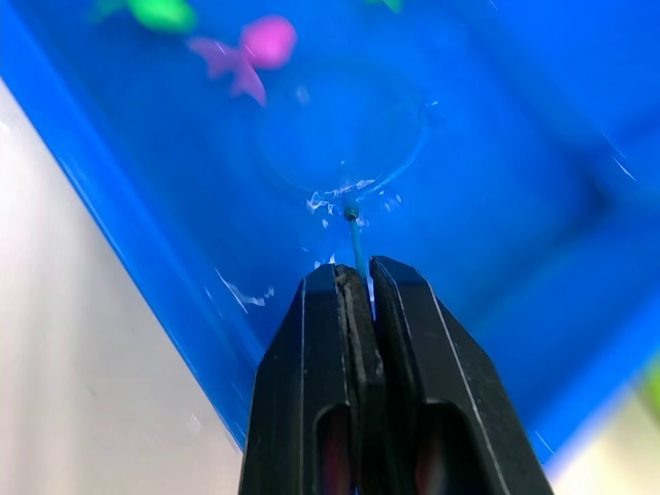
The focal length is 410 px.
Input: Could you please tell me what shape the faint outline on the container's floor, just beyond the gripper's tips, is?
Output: Round, like a circle
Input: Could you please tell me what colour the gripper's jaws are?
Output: Black
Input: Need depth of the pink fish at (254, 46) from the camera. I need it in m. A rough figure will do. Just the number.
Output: 0.16
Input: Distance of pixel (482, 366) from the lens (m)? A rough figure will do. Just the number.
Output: 0.06
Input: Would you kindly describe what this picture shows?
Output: A gripper reaches into a blue plastic container that has small, brightly coloured objects near the top of the view, with a pale surface beside it.
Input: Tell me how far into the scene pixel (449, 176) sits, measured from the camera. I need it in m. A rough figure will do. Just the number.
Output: 0.17
